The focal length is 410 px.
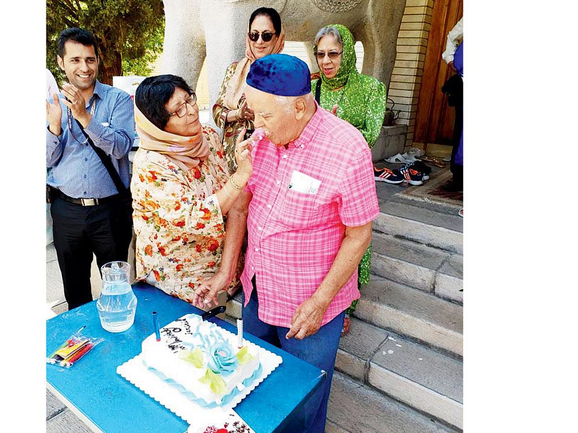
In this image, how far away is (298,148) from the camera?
163cm

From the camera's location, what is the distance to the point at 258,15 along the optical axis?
262 cm

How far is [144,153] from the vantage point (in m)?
1.78

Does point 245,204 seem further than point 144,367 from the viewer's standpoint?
Yes

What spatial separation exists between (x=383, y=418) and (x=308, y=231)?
1427mm

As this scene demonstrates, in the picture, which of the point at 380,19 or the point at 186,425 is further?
the point at 380,19

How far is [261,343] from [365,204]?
0.66 meters

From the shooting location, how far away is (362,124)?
289 centimetres

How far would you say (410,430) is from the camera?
2.34 meters

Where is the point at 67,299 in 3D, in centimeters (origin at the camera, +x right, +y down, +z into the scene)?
(-151, 57, 272)

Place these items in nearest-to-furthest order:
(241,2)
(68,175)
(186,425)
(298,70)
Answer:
(186,425), (298,70), (68,175), (241,2)

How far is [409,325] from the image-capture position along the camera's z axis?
276 centimetres

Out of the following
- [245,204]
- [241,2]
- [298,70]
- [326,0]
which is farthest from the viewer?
[326,0]

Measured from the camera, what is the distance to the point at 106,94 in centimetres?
243

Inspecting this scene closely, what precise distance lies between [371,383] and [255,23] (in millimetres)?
2378

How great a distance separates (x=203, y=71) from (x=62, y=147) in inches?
515

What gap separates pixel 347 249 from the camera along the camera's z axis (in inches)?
64.6

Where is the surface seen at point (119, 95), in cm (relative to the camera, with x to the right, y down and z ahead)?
(-104, -74, 246)

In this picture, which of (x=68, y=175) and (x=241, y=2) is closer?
(x=68, y=175)

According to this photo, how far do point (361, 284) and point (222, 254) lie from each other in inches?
51.7

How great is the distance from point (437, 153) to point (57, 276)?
5225mm

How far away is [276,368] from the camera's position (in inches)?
56.6

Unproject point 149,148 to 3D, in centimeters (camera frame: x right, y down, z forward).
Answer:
(-60, -30, 174)
